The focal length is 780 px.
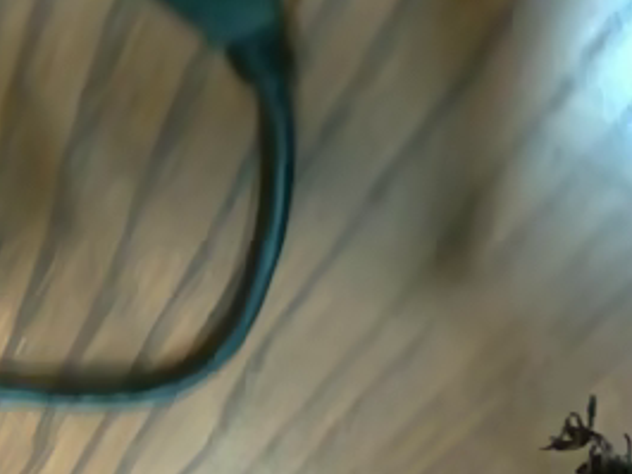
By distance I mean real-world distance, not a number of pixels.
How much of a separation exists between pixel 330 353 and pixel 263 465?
3.5 centimetres

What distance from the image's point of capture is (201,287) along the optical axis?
12.4 centimetres

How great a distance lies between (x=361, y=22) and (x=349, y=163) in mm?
21

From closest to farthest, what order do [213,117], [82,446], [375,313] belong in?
1. [213,117]
2. [375,313]
3. [82,446]

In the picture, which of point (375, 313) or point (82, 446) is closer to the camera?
point (375, 313)

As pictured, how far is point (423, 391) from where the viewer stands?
0.137 m

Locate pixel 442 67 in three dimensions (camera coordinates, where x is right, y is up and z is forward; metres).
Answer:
(0.016, 0.021, 0.100)

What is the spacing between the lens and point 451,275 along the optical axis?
121 mm

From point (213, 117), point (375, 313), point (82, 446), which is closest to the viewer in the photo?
point (213, 117)

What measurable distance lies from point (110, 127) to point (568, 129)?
0.061 metres

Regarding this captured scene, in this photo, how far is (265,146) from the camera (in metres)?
0.107

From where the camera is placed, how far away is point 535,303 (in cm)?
12.3

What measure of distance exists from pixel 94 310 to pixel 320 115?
0.054 m

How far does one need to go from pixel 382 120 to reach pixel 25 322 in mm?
72

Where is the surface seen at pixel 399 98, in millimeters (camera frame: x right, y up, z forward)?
(10, 18, 103)

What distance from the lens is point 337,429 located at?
0.474 ft

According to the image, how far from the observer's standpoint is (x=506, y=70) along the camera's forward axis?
0.100 metres

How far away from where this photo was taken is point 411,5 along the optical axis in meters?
0.095

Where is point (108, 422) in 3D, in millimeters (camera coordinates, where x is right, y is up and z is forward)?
(-40, -36, 147)

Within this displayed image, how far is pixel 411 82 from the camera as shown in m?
0.101

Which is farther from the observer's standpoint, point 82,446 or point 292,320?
point 82,446

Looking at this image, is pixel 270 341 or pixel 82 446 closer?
pixel 270 341

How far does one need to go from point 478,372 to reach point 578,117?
0.158 ft
